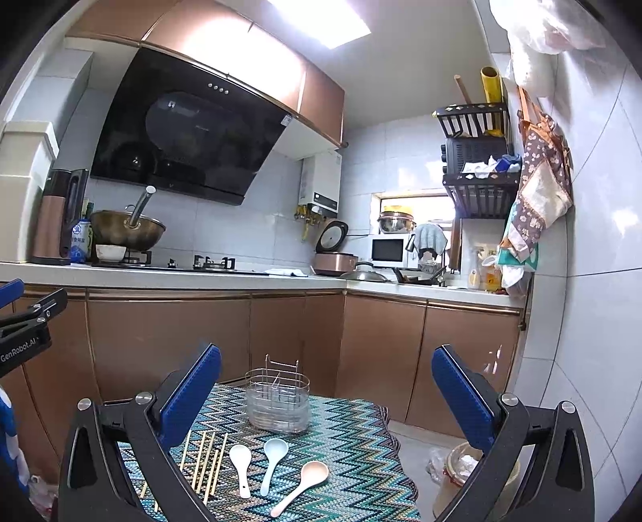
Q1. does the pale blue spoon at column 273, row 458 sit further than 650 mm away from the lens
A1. No

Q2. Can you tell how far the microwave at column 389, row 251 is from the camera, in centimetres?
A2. It's roughly 175.5 cm from the lens.

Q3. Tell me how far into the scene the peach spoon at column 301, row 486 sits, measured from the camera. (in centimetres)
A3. About 31.7 cm.

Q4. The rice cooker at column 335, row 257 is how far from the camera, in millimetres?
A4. The rice cooker at column 335, row 257 sits about 1735 mm away.

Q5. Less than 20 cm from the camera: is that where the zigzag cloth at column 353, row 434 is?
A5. No

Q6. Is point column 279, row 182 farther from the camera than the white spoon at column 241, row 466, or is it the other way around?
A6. Farther: point column 279, row 182

